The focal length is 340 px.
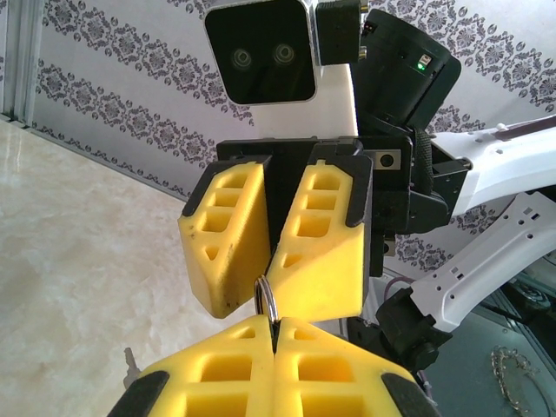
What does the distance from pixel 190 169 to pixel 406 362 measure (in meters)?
0.540

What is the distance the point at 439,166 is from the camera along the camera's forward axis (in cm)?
26.3

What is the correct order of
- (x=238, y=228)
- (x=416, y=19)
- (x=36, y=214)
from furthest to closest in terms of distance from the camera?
(x=416, y=19), (x=36, y=214), (x=238, y=228)

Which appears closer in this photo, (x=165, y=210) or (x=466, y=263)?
(x=466, y=263)

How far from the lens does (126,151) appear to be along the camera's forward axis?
28.76 inches

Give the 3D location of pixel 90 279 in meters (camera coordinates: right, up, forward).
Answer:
(-0.236, -0.088, 0.441)

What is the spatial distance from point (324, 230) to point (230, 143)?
75 millimetres

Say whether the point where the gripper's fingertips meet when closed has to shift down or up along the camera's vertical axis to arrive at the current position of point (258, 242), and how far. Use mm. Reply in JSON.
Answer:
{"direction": "up", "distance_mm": 21}

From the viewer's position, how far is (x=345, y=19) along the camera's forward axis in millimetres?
128

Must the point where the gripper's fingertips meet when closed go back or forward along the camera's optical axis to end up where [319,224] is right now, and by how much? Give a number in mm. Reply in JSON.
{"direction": "forward", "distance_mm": 21}

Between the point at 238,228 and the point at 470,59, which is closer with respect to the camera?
the point at 238,228

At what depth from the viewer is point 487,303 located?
0.848 metres

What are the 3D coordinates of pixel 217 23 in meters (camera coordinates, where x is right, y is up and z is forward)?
(-0.022, 0.076, 0.137)

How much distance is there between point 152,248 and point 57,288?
0.487 feet

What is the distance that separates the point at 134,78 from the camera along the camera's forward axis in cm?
65.5

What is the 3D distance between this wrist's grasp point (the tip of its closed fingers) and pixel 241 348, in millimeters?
22

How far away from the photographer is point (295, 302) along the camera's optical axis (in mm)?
103

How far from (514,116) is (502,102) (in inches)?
1.52

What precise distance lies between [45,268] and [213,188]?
0.395 metres

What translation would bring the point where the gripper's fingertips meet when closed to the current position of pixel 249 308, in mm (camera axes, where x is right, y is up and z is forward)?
(-35, -114, 427)

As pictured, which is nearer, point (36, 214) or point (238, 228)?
point (238, 228)

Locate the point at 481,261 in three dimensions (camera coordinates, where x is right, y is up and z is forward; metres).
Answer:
(0.252, -0.061, 0.408)

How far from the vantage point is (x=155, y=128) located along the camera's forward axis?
0.699 metres

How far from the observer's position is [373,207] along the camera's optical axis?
164 millimetres

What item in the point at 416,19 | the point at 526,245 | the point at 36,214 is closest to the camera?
the point at 526,245

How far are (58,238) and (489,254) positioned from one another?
559mm

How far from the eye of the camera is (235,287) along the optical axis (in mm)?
117
